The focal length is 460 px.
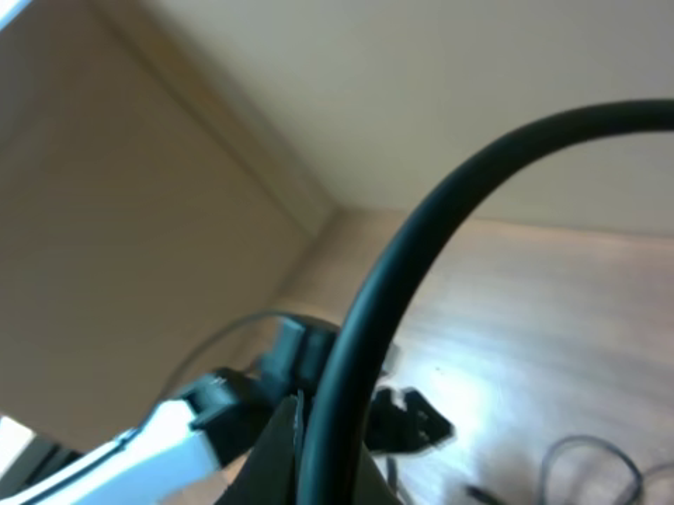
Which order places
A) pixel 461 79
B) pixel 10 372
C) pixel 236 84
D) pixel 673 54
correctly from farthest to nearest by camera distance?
pixel 236 84 → pixel 10 372 → pixel 461 79 → pixel 673 54

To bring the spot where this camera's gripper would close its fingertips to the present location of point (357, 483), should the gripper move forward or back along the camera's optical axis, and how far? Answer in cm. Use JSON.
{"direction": "back", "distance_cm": 3.5}

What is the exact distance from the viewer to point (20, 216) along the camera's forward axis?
29.88 inches

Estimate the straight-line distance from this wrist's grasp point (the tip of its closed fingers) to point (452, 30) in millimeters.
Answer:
564

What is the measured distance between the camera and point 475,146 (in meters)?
0.704

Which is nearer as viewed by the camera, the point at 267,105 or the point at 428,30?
the point at 428,30

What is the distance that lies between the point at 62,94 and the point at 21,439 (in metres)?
1.553

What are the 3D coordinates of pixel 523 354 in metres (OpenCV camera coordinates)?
(0.263, 0.145, 0.660)

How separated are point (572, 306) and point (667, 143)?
0.798 feet

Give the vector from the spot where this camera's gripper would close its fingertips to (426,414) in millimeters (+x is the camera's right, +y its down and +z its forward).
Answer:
(99, 137, 393)

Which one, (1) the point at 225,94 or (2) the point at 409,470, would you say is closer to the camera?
(2) the point at 409,470

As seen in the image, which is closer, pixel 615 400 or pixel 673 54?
pixel 673 54

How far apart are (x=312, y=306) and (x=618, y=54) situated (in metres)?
0.706

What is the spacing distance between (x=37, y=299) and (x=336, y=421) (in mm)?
909

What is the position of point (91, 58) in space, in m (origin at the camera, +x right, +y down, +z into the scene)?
(-0.446, -0.354, 0.799)

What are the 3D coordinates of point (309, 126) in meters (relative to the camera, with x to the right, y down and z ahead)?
(-0.057, -0.256, 0.926)

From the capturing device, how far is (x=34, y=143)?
75.9 centimetres

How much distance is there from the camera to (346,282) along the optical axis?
0.981m

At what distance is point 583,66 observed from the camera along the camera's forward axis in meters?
0.501

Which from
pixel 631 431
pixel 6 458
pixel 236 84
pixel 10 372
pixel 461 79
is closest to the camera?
pixel 631 431

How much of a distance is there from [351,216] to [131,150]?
521 millimetres

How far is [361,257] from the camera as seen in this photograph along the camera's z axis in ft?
3.303

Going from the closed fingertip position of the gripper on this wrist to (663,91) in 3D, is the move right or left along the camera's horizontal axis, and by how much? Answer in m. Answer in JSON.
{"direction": "right", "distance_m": 0.337}

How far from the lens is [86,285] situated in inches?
33.04

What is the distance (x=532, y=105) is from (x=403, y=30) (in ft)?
0.624

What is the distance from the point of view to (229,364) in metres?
1.041

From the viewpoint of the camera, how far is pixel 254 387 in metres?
0.428
